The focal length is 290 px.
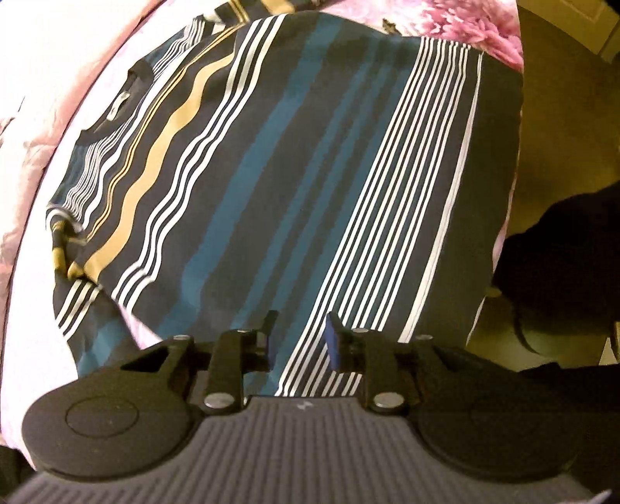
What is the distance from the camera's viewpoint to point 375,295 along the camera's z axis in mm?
224

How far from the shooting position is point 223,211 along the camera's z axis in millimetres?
261

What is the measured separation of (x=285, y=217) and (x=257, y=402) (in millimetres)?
195

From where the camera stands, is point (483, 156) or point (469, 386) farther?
point (483, 156)

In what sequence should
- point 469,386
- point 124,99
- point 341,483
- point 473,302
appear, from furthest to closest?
point 124,99, point 473,302, point 469,386, point 341,483

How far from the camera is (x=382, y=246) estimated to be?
0.23m

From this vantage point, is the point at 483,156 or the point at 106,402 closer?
the point at 106,402

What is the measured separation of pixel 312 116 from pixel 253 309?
18.7cm

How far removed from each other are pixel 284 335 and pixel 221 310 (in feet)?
0.20

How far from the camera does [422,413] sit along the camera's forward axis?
0.05 meters

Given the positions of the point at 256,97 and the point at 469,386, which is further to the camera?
the point at 256,97

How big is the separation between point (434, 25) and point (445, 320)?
376mm

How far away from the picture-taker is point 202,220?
0.867ft

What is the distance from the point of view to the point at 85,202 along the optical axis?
13.32 inches

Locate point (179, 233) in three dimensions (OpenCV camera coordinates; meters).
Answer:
(-0.128, -0.019, 0.270)

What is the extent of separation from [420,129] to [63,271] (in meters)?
0.49

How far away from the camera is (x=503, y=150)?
0.23m

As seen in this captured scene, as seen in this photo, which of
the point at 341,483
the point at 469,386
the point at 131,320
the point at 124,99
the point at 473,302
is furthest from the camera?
the point at 124,99

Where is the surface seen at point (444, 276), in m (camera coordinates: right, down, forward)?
(0.114, 0.021, 0.219)

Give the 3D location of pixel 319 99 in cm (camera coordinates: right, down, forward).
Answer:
(1.3, -15.2, 26.0)

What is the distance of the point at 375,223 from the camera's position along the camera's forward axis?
9.19 inches

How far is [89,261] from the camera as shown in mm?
303

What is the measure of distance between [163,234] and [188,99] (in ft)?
0.57
